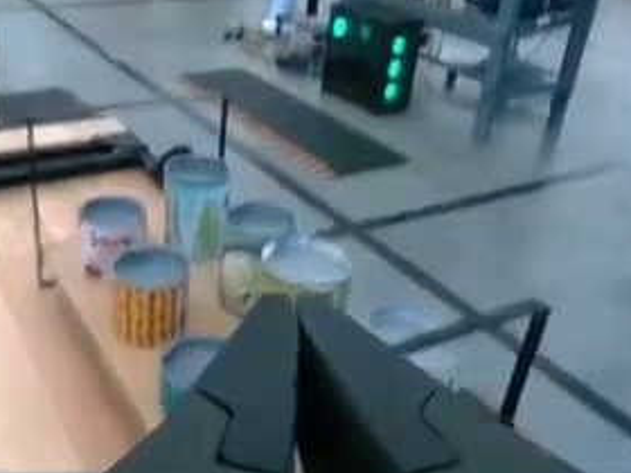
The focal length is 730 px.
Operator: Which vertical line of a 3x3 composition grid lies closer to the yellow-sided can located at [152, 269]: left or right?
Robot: left
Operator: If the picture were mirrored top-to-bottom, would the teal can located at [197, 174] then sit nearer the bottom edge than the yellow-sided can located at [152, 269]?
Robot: yes
